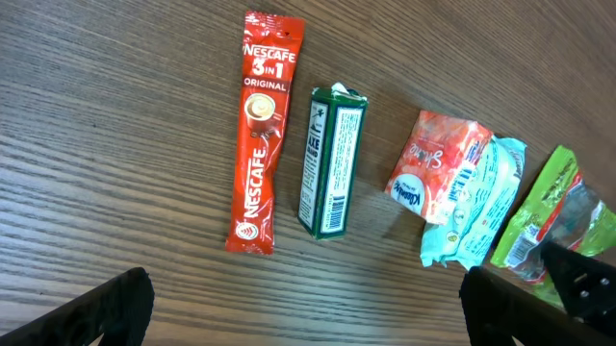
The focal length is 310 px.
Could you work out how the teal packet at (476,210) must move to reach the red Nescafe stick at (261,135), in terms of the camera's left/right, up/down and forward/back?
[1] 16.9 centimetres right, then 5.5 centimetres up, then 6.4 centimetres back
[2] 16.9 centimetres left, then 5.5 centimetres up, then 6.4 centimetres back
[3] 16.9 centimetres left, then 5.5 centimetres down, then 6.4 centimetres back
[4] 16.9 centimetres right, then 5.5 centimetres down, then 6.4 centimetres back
[2]
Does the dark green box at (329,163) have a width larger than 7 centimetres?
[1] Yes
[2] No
[2]
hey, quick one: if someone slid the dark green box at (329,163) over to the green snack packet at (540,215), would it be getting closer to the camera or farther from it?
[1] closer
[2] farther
[2]
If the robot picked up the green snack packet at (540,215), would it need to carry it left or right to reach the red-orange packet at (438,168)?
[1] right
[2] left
[2]
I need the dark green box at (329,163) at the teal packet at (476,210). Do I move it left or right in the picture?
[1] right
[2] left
[1]
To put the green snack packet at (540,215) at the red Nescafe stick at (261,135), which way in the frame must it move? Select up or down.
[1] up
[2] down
[1]
